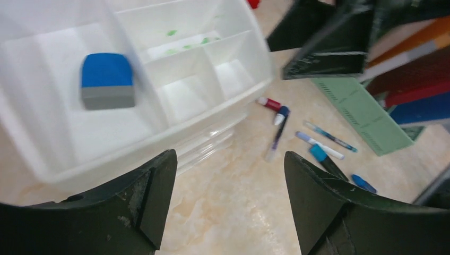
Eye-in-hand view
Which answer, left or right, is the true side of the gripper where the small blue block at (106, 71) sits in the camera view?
Left.

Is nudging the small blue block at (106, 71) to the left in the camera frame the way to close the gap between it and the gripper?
No.

